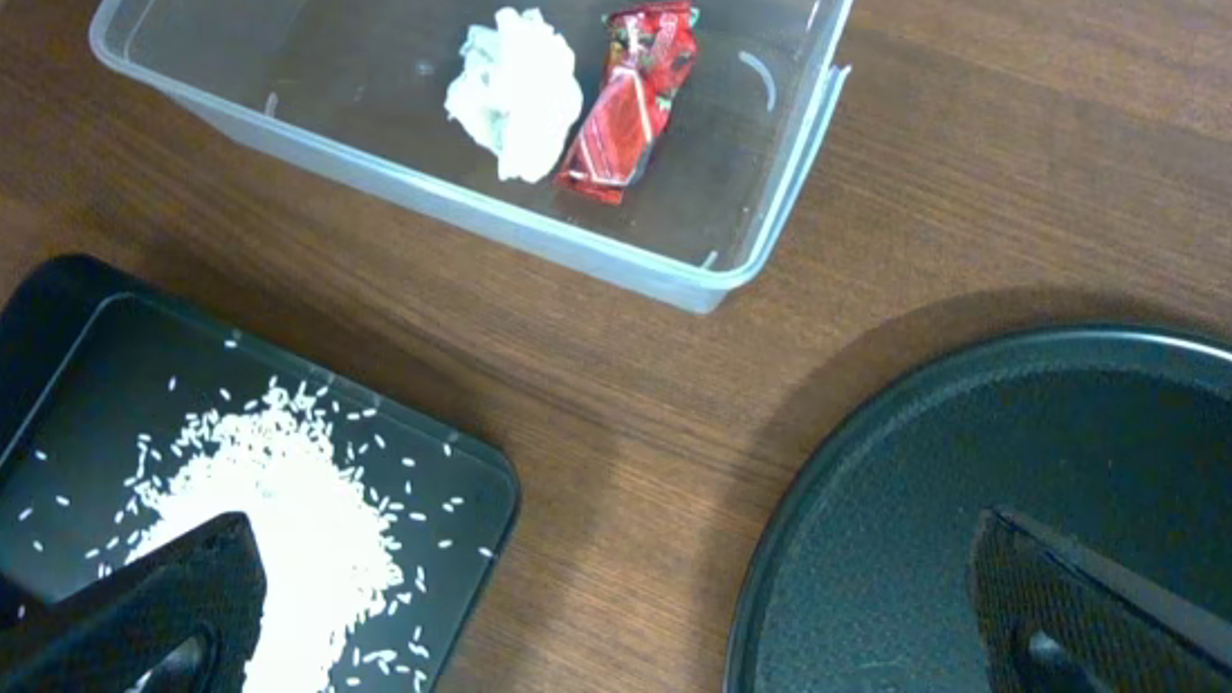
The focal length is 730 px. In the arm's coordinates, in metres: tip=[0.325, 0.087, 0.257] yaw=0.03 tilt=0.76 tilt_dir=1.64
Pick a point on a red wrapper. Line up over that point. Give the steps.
Red wrapper: pixel (651, 30)
Spot straight below the gripper: (640, 525)
Error right in the image ≈ 0.008 m
Error up in the image ≈ 0.255 m
Image right, in the arm's axes = (cos(yaw), sin(yaw)) = (cos(0.03), sin(0.03)) = (1.000, 0.030)
Image up, in the arm's axes = (-sin(yaw), cos(yaw)) = (-0.030, 1.000)
Move = error right × image right + error up × image up = 0.008 × (1.000, 0.030) + 0.255 × (-0.030, 1.000) = (0.000, 0.255) m
Target = tip + move = (0.325, 0.087) + (0.000, 0.255) = (0.325, 0.342) m
Distance to move = √(0.000² + 0.255²) = 0.255 m
Lined up already (within 0.02 m)? 0.255 ≥ 0.02, so no
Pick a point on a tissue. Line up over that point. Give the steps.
Tissue: pixel (517, 97)
Spot straight below the gripper: (640, 525)
Error right in the image ≈ -0.062 m
Error up in the image ≈ 0.208 m
Image right, in the arm's axes = (cos(yaw), sin(yaw)) = (cos(0.03), sin(0.03)) = (1.000, 0.030)
Image up, in the arm's axes = (-sin(yaw), cos(yaw)) = (-0.030, 1.000)
Move = error right × image right + error up × image up = -0.062 × (1.000, 0.030) + 0.208 × (-0.030, 1.000) = (-0.068, 0.206) m
Target = tip + move = (0.325, 0.087) + (-0.068, 0.206) = (0.257, 0.293) m
Distance to move = √((-0.068)² + 0.206²) = 0.217 m
Lined up already (within 0.02 m)? 0.217 ≥ 0.02, so no
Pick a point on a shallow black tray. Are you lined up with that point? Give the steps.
Shallow black tray: pixel (1141, 433)
Spot straight below the gripper: (640, 525)
Error right in the image ≈ 0.243 m
Error up in the image ≈ 0.042 m
Image right, in the arm's axes = (cos(yaw), sin(yaw)) = (cos(0.03), sin(0.03)) = (1.000, 0.030)
Image up, in the arm's axes = (-sin(yaw), cos(yaw)) = (-0.030, 1.000)
Move = error right × image right + error up × image up = 0.243 × (1.000, 0.030) + 0.042 × (-0.030, 1.000) = (0.242, 0.049) m
Target = tip + move = (0.325, 0.087) + (0.242, 0.049) = (0.567, 0.136) m
Distance to move = √(0.242² + 0.049²) = 0.247 m
Lined up (within 0.02 m)? 0.247 ≥ 0.02, so no
